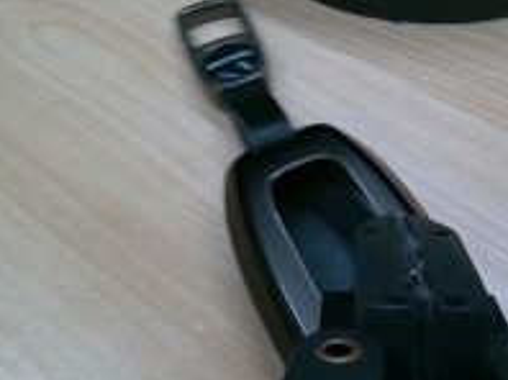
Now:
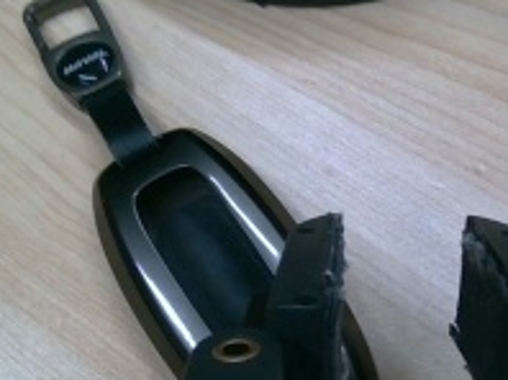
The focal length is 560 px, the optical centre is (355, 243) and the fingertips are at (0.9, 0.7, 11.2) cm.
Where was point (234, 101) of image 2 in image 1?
[372, 107]
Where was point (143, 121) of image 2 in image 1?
[282, 114]
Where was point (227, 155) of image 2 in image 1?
[367, 151]
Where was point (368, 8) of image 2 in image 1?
[503, 24]
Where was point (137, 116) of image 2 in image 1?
[276, 110]
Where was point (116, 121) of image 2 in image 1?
[255, 115]
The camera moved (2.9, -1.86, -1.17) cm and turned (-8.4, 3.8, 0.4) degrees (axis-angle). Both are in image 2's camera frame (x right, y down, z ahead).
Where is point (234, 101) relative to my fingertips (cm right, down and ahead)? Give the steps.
Same point in image 1: (372, 107)
Lens distortion: small
With the camera's turn undone = (372, 107) rotated by (8.4, -3.8, -0.4) degrees = (333, 16)
Disparity in x = 333 - 234 = 99 px
Pixels from centre = 333 - 355 = -22 px
Depth = (focal length · move right - pixels from centre · move ahead) / disparity = (560 · 2.9 - (-22) · (-1.17)) / 99 = (1624 - 25.74) / 99 = 1598.26 / 99 = 16.1 cm
Right of the camera = (x - centre x) · depth / focal length = (234 - 355) · 16.1 / 560 = -3.5 cm
Down from the camera = (y - centre y) · depth / focal length = (101 - 243) · 16.1 / 560 = -4.1 cm
Offset = (right, down, depth) - fingertips = (-3.5, -4.1, 16.1) - (0.9, 0.7, 11.2) = (-4.4, -4.8, 4.9) cm
Between the fingers? no
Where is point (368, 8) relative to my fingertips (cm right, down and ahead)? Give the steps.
Same point in image 1: (503, 24)
Lens distortion: small
With the camera's turn undone = (503, 24) rotated by (8.4, -3.8, -0.4) degrees = (471, -74)
Disparity in x = 471 - 368 = 103 px
Pixels from centre = 471 - 355 = 116 px
Depth = (focal length · move right - pixels from centre · move ahead) / disparity = (560 · 2.9 - 116 · (-1.17)) / 103 = (1624 - (-135.72)) / 103 = 1759.72 / 103 = 17.1 cm
Right of the camera = (x - centre x) · depth / focal length = (368 - 355) · 17.1 / 560 = 0.4 cm
Down from the camera = (y - centre y) · depth / focal length = (8 - 243) · 17.1 / 560 = -7.2 cm
Offset = (right, down, depth) - fingertips = (0.4, -7.2, 17.1) - (0.9, 0.7, 11.2) = (-0.5, -7.9, 5.9) cm
Between the fingers? no
